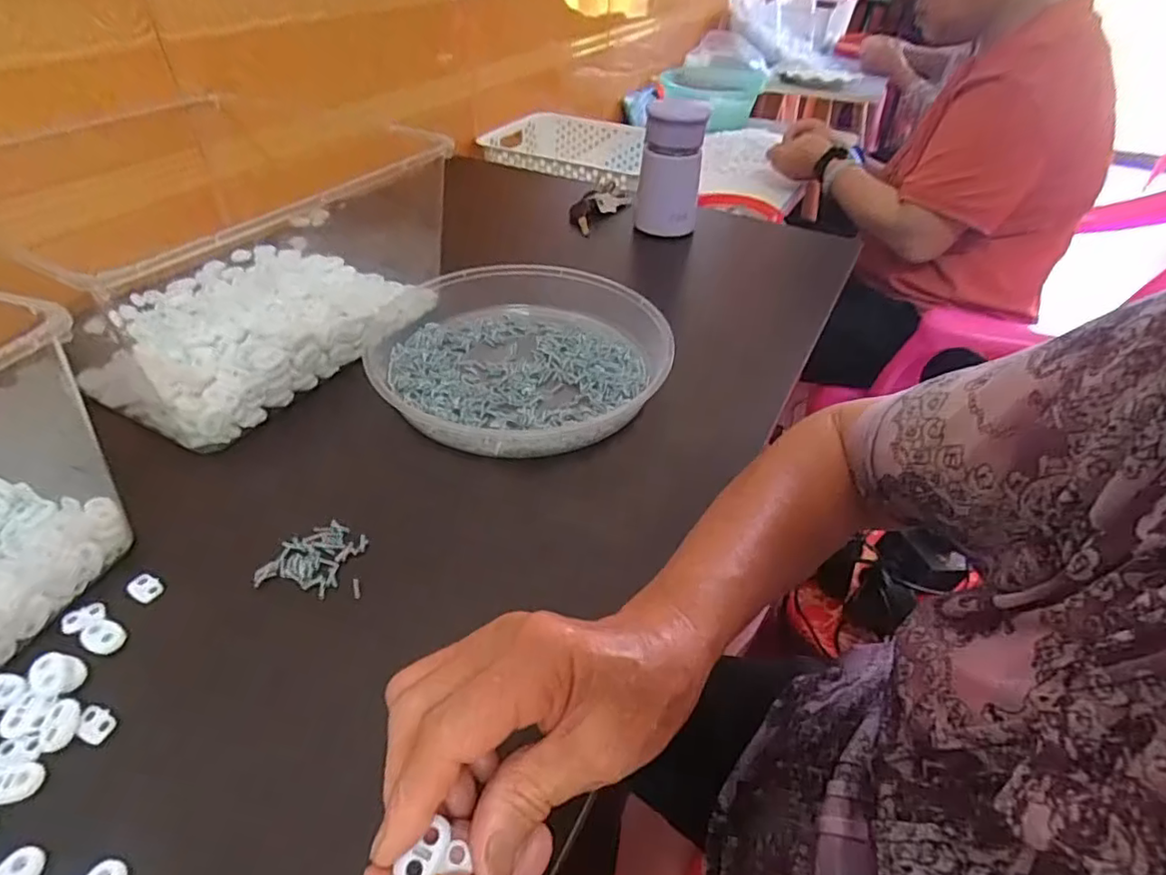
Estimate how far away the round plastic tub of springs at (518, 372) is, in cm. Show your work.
Edge pixels: (361, 360), (673, 360)
Physical span ~ 25.2 cm
Span in pixels = 673 - 361 = 312 px
Focal length ~ 610 px
Depth = focal length * physical span / span in pixels = 610 * 25.2 / 312 = 49.3 cm
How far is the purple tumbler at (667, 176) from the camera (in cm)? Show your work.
Edge pixels: (680, 98), (661, 238)
Physical span ~ 15.8 cm
Span in pixels = sqrt((680 - 661)**2 + (238 - 98)**2) = 141 px
Depth = focal length * physical span / span in pixels = 610 * 15.8 / 141 = 68.4 cm
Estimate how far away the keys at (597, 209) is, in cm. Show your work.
Edge pixels: (571, 226), (622, 190)
Physical span ~ 7.6 cm
Span in pixels = sqrt((622 - 571)**2 + (226 - 190)**2) = 62 px
Depth = focal length * physical span / span in pixels = 610 * 7.6 / 62 = 74.8 cm
